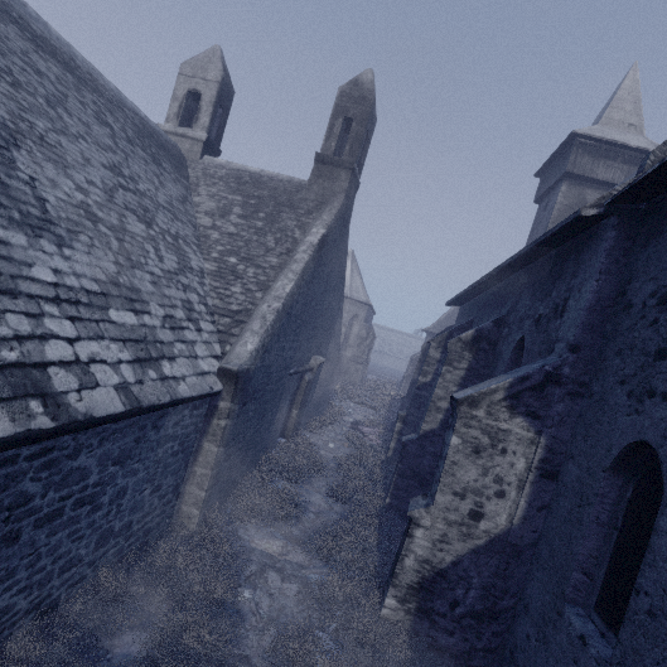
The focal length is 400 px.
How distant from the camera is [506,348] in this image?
904cm

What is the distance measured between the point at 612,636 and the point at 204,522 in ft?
21.1

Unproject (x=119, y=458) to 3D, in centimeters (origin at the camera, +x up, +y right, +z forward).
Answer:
(-158, -271, 507)

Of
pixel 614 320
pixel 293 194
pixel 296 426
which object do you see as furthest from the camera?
pixel 296 426

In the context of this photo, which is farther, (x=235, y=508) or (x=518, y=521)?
(x=235, y=508)

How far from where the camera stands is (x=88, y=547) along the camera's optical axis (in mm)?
4965

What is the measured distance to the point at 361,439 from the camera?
55.6ft

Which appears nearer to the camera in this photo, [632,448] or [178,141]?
[632,448]

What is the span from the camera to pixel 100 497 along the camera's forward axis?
4.90 m

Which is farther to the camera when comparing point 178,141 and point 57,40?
point 178,141

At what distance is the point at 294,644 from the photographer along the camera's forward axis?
5.12m

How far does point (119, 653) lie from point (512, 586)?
207 inches

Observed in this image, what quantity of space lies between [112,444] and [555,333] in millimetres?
6601

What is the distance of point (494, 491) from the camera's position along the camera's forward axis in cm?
589

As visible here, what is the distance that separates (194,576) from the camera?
232 inches

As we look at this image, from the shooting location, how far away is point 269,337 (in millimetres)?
8387

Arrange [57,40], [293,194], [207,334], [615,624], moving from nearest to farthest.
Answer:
[615,624]
[207,334]
[57,40]
[293,194]

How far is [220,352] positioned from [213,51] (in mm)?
12979

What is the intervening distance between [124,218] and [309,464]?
8387 millimetres

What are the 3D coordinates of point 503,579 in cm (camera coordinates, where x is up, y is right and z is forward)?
(-360, 249, 576)

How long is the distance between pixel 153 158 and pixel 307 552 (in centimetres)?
1041

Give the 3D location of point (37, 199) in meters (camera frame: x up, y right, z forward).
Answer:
(1.70, -3.80, 5.27)

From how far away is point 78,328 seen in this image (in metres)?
4.65
